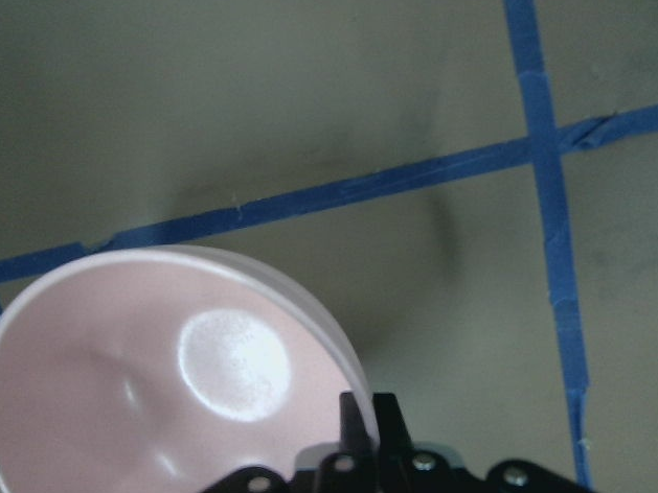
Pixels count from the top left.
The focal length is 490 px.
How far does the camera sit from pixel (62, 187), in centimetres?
20.4 cm.

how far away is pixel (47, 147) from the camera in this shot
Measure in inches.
7.9 in.

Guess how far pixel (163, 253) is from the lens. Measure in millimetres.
136 mm.

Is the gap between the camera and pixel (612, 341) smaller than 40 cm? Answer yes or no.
Yes.

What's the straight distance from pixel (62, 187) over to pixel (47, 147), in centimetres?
1.7 cm.

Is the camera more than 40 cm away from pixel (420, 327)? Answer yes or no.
No.

